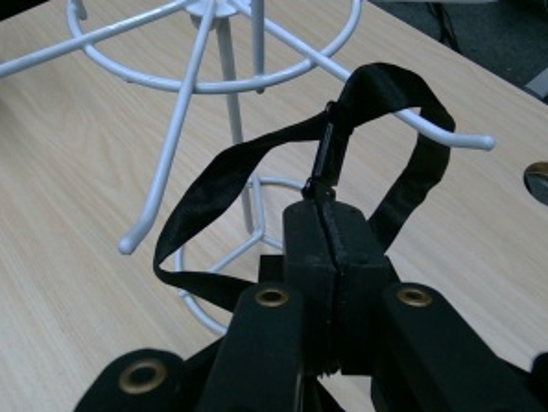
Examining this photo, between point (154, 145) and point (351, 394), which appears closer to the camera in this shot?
point (351, 394)

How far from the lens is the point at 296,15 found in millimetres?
464

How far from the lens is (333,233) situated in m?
0.091

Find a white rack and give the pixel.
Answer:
[198, 71]

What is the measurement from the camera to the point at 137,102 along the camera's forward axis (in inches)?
15.67

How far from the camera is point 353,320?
3.13 inches

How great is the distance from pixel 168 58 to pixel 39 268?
248 millimetres

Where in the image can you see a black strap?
[207,185]

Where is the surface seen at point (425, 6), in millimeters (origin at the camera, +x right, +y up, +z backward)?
(577, 759, -1510)

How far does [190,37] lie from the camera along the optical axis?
44.6 centimetres

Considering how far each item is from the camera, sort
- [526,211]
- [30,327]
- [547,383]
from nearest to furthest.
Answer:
1. [547,383]
2. [30,327]
3. [526,211]

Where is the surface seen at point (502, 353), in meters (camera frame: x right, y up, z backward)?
(0.157, -0.102, -0.270)

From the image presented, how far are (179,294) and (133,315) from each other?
0.036 meters

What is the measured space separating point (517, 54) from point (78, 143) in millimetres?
1471

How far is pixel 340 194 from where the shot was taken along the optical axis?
339mm

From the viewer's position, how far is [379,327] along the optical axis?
7.5 cm

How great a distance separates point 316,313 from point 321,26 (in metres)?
0.437

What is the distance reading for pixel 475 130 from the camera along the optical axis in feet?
1.216

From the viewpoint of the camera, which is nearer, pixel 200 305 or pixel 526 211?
pixel 200 305
